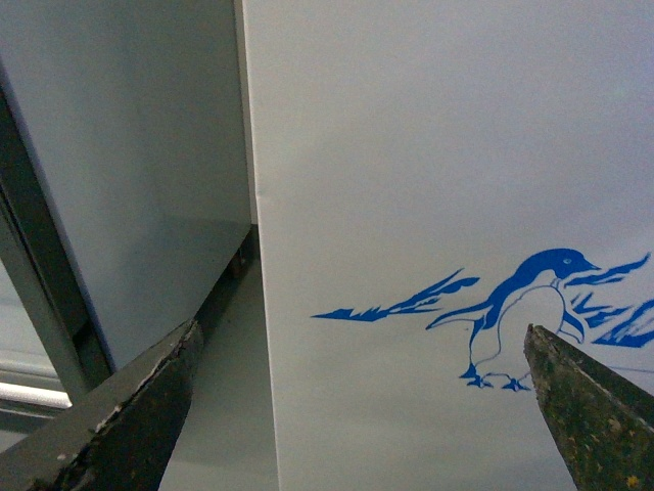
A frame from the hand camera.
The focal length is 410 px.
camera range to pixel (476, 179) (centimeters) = 22
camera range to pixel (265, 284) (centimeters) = 28
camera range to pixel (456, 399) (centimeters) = 30
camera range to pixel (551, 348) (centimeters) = 9
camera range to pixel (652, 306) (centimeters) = 24
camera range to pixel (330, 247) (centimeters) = 25
